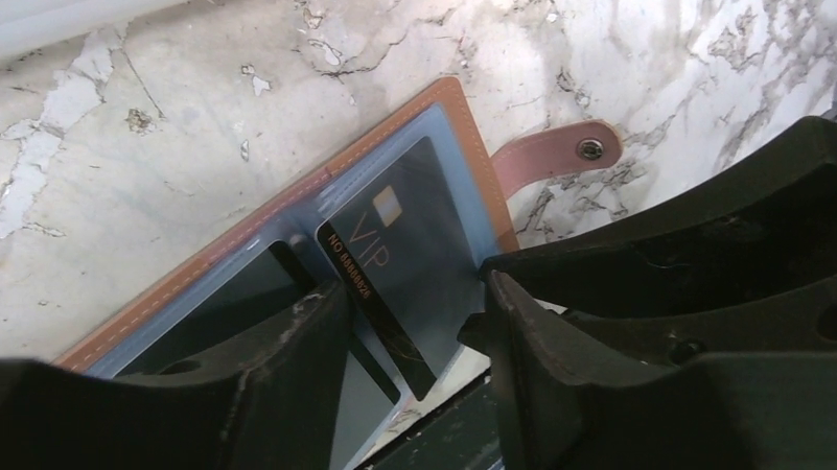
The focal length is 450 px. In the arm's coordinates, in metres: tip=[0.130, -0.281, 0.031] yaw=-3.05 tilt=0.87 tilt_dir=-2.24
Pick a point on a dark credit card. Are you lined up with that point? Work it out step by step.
Dark credit card: at (414, 235)
Spot straight below the gripper: (400, 271)
Offset right in the picture ≈ 0.006 m
Offset up in the picture ≈ 0.011 m
Picture right, in the arm's axes = (cos(yaw), sin(yaw)) = (cos(-3.05), sin(-3.05)) = (-0.996, -0.091)
Picture up, in the arm's axes = (-sin(yaw), cos(yaw)) = (0.091, -0.996)
Move = offset right * picture right + offset up * picture up = 0.006 * (-0.996, -0.091) + 0.011 * (0.091, -0.996) = (-0.005, -0.012) m
Goal = tip + move = (0.130, -0.281) + (-0.005, -0.012) = (0.125, -0.293) m
Length of the move = sqrt((-0.005)^2 + (-0.012)^2) = 0.013 m
Lined up (within 0.02 m)? 0.013 < 0.02, so yes
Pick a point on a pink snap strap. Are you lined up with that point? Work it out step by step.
Pink snap strap: at (560, 153)
Spot straight below the gripper: (400, 271)
Offset right in the picture ≈ 0.073 m
Offset up in the picture ≈ 0.037 m
Picture right, in the arm's axes = (cos(yaw), sin(yaw)) = (cos(-3.05), sin(-3.05)) = (-0.996, -0.091)
Picture up, in the arm's axes = (-sin(yaw), cos(yaw)) = (0.091, -0.996)
Move = offset right * picture right + offset up * picture up = 0.073 * (-0.996, -0.091) + 0.037 * (0.091, -0.996) = (-0.069, -0.043) m
Goal = tip + move = (0.130, -0.281) + (-0.069, -0.043) = (0.061, -0.324) m
Length of the move = sqrt((-0.069)^2 + (-0.043)^2) = 0.081 m
Lined up (within 0.02 m)? 0.081 >= 0.02, so no
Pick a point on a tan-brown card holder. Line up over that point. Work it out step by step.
Tan-brown card holder: at (456, 110)
Spot straight below the gripper: (400, 271)
Offset right in the picture ≈ 0.029 m
Offset up in the picture ≈ 0.054 m
Picture right, in the arm's axes = (cos(yaw), sin(yaw)) = (cos(-3.05), sin(-3.05)) = (-0.996, -0.091)
Picture up, in the arm's axes = (-sin(yaw), cos(yaw)) = (0.091, -0.996)
Move = offset right * picture right + offset up * picture up = 0.029 * (-0.996, -0.091) + 0.054 * (0.091, -0.996) = (-0.024, -0.056) m
Goal = tip + move = (0.130, -0.281) + (-0.024, -0.056) = (0.106, -0.337) m
Length of the move = sqrt((-0.024)^2 + (-0.056)^2) = 0.061 m
Already lined up (within 0.02 m)? 0.061 >= 0.02, so no
